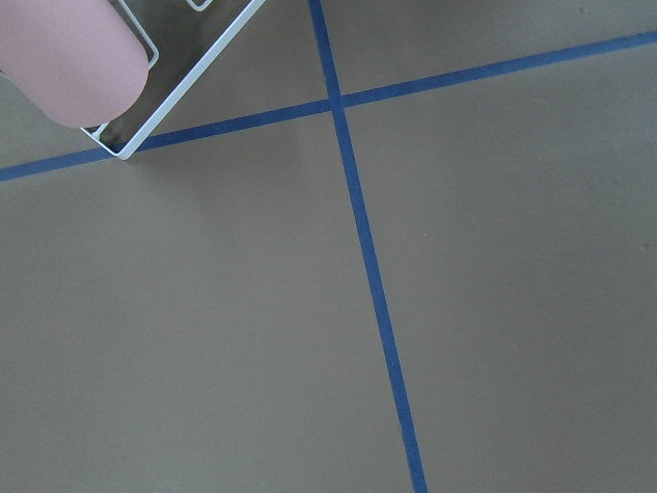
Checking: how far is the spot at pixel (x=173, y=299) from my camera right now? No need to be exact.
369 millimeters.
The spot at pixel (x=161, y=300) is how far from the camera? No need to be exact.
369 millimeters.
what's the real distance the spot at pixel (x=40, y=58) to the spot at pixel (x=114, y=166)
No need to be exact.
121 millimeters.
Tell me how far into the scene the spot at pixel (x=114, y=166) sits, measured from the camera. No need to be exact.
375 millimeters.
